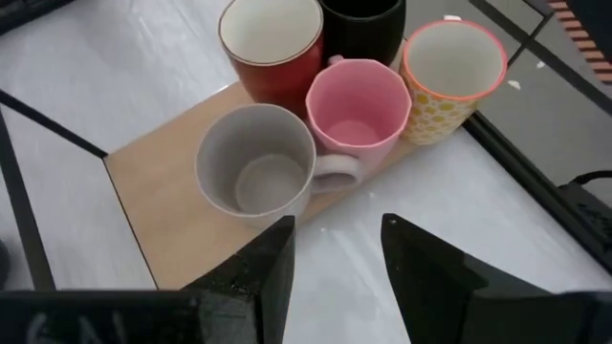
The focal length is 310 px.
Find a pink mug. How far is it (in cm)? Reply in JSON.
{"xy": [358, 96], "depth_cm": 30.8}
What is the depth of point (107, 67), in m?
0.474
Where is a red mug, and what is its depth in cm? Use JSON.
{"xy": [271, 29], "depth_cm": 26.4}
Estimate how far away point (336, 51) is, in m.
0.305
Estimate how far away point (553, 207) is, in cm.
34.7
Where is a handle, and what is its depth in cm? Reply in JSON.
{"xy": [338, 171], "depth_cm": 25.4}
